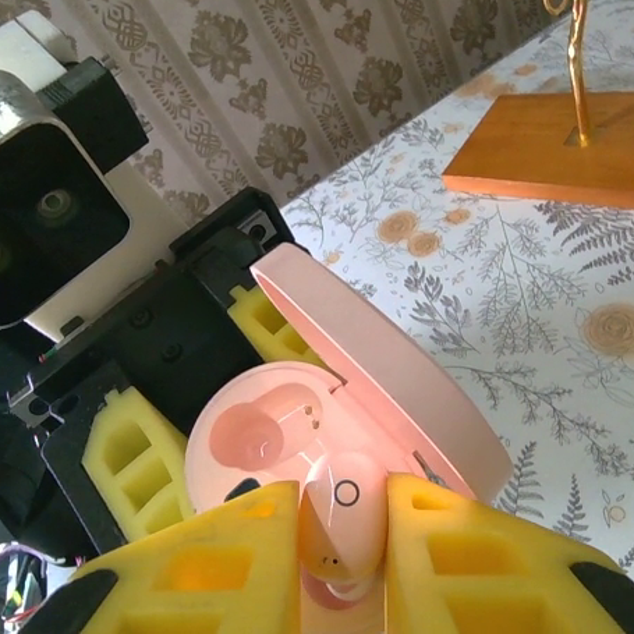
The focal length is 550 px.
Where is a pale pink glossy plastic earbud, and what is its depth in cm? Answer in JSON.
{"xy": [344, 509], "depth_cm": 8.4}
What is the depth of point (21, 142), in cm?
10.1
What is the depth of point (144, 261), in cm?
16.0
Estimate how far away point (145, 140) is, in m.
0.135
